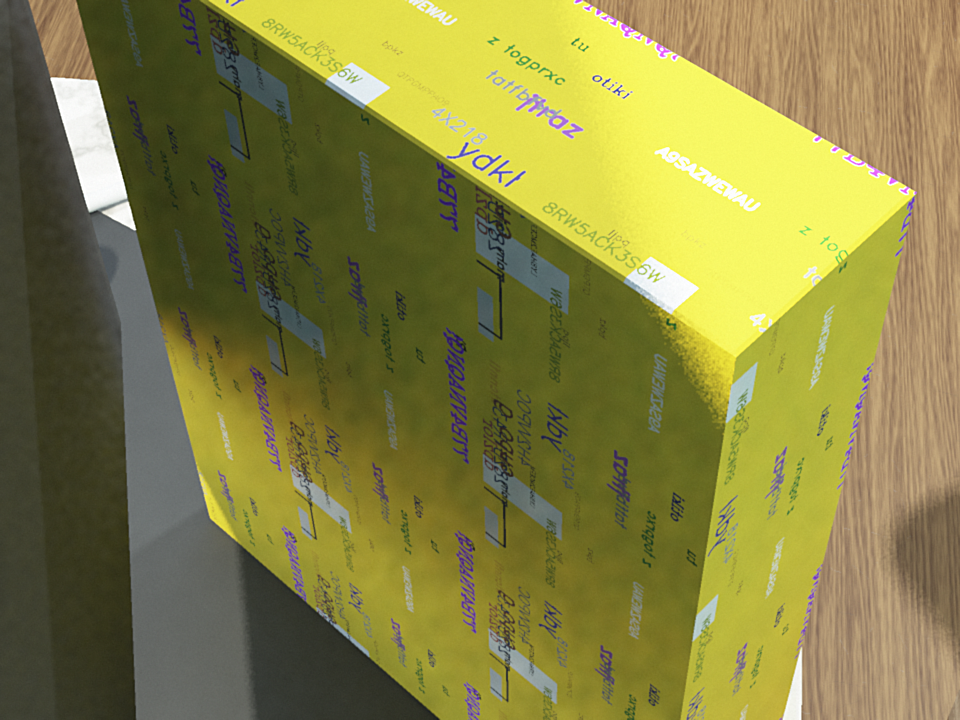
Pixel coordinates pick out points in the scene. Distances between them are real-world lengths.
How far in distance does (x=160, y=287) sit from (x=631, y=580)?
7.40 inches

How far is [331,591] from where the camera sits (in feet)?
1.845

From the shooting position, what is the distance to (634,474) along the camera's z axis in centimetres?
36.6

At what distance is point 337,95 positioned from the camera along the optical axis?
36.2 centimetres

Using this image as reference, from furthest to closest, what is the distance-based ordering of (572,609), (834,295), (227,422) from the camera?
(227,422) > (572,609) > (834,295)

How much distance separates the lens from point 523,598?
0.450 meters

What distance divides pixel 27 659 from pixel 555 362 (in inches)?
4.89

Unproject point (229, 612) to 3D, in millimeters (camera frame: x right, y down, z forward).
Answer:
(-87, 88, 588)

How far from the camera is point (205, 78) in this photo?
1.321ft

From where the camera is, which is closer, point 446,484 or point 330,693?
point 446,484

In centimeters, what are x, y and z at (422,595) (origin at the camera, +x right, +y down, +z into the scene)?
(-1.7, 7.0, 50.3)

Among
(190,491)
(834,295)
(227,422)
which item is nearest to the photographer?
(834,295)

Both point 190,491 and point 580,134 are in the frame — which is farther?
point 190,491

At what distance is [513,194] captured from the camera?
0.339 m

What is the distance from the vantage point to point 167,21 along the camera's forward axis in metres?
0.399

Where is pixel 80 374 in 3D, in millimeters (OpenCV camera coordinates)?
(-103, 4, 432)

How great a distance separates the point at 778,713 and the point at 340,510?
0.476ft

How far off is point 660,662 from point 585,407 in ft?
0.272

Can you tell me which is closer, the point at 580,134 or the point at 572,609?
the point at 580,134

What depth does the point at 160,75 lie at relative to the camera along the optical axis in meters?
0.420

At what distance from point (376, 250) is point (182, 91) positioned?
0.069 metres

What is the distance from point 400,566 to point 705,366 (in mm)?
202

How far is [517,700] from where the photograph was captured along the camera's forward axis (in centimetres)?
49.8
